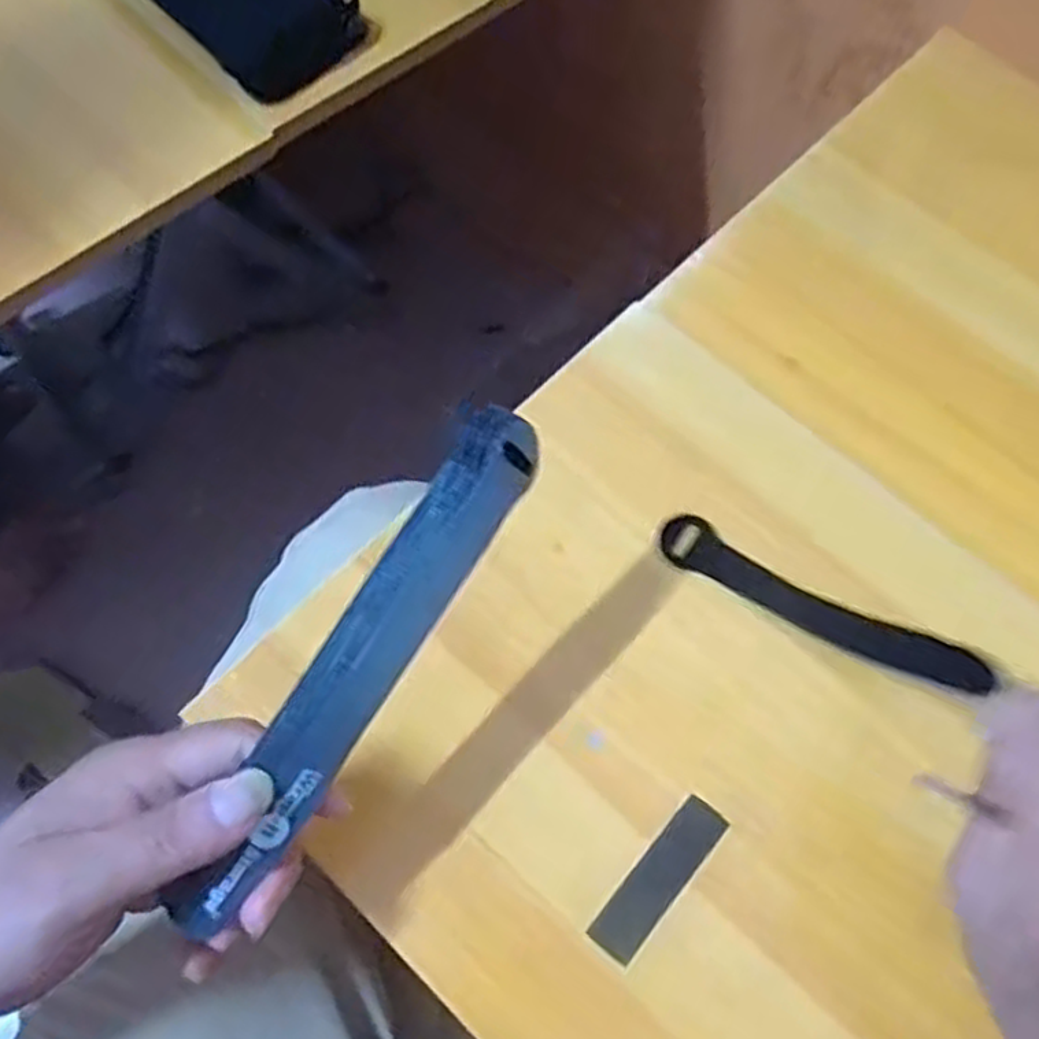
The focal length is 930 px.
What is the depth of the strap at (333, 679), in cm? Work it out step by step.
Edges: (522, 417), (183, 935)
Real size ≈ 20.7 cm
Size in pixels = √((522 − 183)² + (935 − 417)²) = 619 px
Distance from the camera = focal length × real size ÷ size in pixels = 930 × 20.7 ÷ 619 = 31.1 cm
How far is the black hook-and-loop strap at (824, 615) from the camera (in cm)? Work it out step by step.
Edges: (660, 528), (990, 692)
Real size ≈ 16.6 cm
Size in pixels = √((990 − 660)² + (692 − 528)²) = 369 px
Distance from the camera = focal length × real size ÷ size in pixels = 930 × 16.6 ÷ 369 = 41.8 cm
